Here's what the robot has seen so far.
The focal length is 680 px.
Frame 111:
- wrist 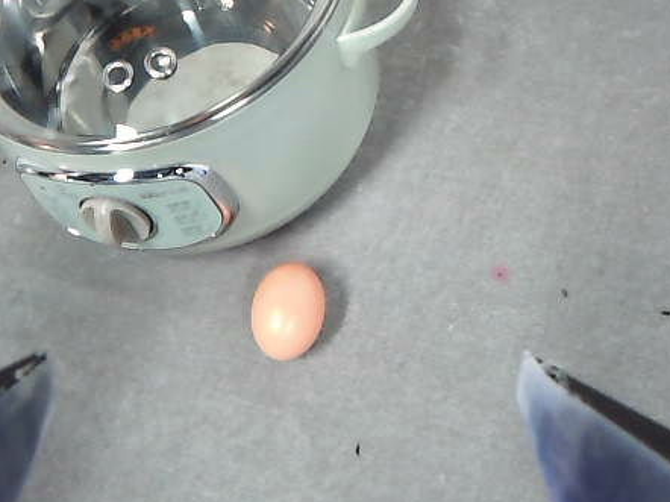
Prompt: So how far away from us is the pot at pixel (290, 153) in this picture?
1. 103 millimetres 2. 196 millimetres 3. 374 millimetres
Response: 3

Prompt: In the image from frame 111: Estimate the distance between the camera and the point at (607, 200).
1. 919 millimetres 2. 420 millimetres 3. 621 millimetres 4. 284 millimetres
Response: 2

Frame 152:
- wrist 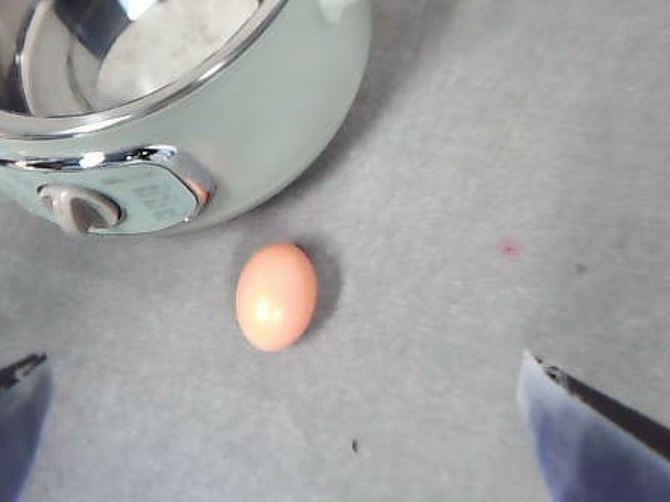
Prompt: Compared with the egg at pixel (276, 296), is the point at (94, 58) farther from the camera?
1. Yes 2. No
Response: 1

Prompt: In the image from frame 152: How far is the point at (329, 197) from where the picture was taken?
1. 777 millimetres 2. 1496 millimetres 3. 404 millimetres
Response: 3

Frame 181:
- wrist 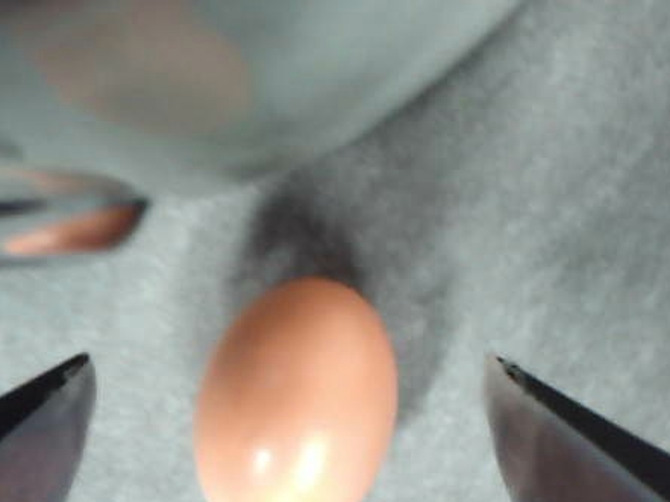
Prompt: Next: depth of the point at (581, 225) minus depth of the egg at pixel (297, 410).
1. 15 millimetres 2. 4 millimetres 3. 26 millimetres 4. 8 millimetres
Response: 3

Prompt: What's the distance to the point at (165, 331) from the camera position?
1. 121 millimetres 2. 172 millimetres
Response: 2

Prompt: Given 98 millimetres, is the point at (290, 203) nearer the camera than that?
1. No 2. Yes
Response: 1

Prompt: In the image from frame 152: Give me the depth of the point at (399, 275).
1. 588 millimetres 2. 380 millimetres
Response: 2

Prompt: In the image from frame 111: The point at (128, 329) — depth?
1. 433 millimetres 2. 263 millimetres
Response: 1

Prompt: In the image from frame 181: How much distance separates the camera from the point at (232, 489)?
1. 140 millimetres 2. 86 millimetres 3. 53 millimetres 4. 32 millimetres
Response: 1

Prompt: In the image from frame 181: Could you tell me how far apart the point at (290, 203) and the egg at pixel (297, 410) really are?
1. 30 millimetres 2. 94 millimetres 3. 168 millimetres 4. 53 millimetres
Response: 4

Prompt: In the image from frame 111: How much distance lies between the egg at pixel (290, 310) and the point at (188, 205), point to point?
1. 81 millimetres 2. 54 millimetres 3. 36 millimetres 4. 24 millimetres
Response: 1

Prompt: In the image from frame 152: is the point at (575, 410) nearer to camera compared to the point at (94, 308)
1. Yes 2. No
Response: 1

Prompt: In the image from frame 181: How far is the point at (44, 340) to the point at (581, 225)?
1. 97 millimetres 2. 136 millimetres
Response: 2

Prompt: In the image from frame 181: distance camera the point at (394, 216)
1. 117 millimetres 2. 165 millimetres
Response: 2

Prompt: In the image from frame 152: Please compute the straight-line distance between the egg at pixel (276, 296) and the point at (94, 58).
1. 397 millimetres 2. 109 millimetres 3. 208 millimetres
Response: 3

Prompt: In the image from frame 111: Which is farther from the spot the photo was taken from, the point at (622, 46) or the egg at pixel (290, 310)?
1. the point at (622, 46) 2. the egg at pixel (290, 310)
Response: 1

